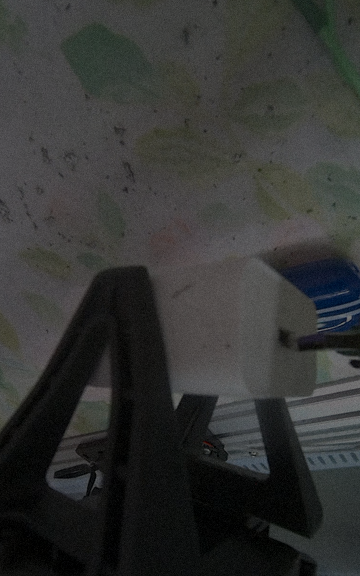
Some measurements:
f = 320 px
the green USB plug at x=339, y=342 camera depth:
8.3 cm
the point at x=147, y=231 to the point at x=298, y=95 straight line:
11.1 cm
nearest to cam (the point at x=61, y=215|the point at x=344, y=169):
The point at x=344, y=169
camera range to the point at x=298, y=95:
17.6 cm
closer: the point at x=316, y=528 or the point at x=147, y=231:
The point at x=316, y=528
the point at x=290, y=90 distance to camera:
17.6 cm
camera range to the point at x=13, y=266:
27.7 cm
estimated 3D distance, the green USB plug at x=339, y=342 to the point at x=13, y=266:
25.8 cm
